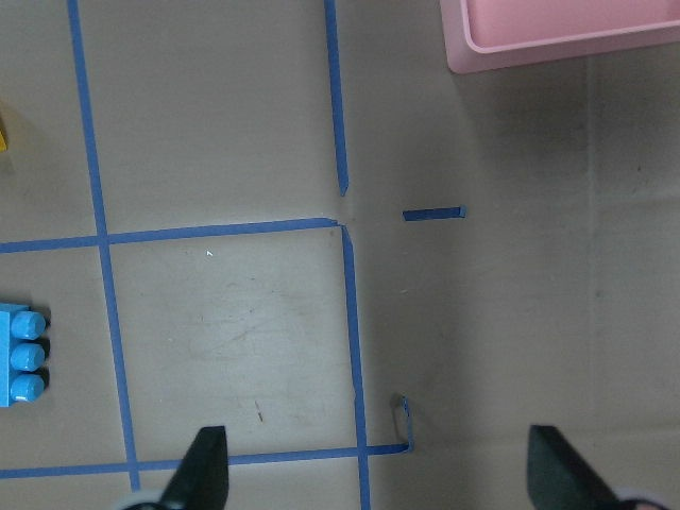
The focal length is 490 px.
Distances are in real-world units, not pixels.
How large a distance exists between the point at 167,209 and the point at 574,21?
16.71 inches

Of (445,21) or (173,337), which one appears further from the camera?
(173,337)

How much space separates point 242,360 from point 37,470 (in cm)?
25.1

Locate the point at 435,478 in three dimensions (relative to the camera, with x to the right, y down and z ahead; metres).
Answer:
(0.097, 0.232, 0.515)

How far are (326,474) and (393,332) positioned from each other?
0.548ft

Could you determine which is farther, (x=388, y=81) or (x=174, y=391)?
(x=174, y=391)

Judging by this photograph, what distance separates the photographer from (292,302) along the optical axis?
494 mm

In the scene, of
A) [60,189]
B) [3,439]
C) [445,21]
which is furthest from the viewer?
[3,439]

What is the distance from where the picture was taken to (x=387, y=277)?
0.490 m

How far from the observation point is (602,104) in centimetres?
46.9

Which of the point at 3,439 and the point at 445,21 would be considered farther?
the point at 3,439

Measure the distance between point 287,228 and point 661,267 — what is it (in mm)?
372

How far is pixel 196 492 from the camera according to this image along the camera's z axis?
11.4 centimetres

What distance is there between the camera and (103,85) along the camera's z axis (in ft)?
1.540

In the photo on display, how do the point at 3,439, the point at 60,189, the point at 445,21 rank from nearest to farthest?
the point at 445,21, the point at 60,189, the point at 3,439

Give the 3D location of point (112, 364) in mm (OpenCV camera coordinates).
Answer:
(-235, 110, 503)

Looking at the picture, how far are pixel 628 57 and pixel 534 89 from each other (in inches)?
3.63

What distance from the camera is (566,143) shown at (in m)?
0.474

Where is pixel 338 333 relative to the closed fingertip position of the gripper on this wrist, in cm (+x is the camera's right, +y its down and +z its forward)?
(-1.7, 1.9, 33.7)

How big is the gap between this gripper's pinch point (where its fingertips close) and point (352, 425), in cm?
36.7

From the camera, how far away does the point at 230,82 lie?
468mm

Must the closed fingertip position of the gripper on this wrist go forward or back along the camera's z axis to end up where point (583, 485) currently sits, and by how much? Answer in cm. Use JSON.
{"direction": "back", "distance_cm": 4.8}

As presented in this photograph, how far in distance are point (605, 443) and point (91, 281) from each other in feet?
1.805

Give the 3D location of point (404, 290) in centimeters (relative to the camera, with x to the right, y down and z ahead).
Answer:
(6.1, 3.3, 49.2)

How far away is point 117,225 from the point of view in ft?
1.594

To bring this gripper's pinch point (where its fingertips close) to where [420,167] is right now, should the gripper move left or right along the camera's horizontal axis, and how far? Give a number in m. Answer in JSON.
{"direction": "right", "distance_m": 0.062}

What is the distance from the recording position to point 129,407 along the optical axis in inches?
20.00
